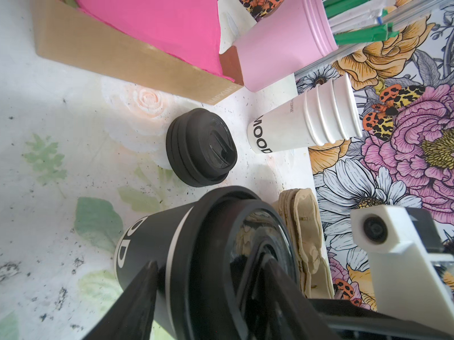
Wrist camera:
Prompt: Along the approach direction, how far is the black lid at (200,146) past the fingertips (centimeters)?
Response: about 12.3 cm

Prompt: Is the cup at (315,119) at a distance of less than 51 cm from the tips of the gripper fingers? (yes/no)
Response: yes

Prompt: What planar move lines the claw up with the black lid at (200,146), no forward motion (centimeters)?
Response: 1.3 cm to the left, then 1.4 cm up

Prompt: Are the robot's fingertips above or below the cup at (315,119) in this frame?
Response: below

